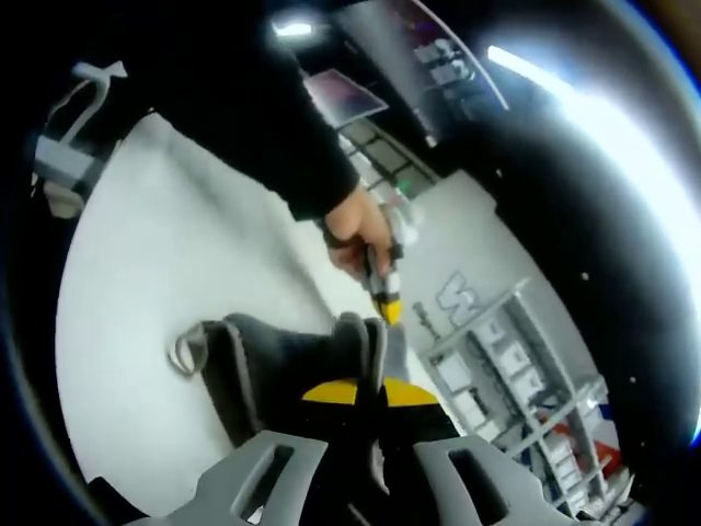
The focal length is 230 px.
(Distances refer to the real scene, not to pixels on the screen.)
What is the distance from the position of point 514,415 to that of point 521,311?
140.0 cm

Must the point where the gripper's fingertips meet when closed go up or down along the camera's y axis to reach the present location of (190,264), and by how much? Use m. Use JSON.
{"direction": "up", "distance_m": 0.061}

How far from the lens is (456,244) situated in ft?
9.01

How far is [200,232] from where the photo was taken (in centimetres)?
17.6

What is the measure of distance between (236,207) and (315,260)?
0.26 meters

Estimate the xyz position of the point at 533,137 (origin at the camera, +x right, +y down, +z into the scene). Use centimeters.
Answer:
(169.9, -136.6, 159.3)

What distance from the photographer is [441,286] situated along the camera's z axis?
2708 mm

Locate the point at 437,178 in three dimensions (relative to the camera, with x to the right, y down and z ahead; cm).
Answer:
(117.2, -154.7, 347.6)

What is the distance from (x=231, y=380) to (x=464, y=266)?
9.441 feet

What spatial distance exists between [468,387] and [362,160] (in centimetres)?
410.6

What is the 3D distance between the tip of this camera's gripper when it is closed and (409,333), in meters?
2.68

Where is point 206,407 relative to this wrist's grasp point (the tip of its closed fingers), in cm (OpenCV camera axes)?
(-9.9, 1.9, -3.8)

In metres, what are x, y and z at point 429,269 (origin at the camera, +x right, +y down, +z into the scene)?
(0.779, -0.041, 2.774)

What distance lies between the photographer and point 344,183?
265mm

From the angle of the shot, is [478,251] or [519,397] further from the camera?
[478,251]

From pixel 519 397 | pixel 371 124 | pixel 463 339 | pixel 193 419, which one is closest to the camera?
pixel 193 419

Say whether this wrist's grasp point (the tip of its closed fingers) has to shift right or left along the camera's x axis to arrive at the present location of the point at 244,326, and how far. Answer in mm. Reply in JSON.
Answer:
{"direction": "left", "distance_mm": 94}

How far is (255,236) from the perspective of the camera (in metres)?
0.29

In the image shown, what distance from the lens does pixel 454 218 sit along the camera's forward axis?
2789mm

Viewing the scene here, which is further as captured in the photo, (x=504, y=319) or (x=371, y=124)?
(x=371, y=124)

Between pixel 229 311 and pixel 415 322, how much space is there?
2.68 m

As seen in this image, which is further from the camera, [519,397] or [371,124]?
[371,124]

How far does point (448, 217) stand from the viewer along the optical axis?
9.202 feet

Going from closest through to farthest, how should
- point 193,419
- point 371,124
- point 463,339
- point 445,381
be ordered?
1. point 193,419
2. point 445,381
3. point 463,339
4. point 371,124

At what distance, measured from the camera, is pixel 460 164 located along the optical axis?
297.5 centimetres

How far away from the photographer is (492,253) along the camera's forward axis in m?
2.63

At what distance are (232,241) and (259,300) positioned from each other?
3.02 inches
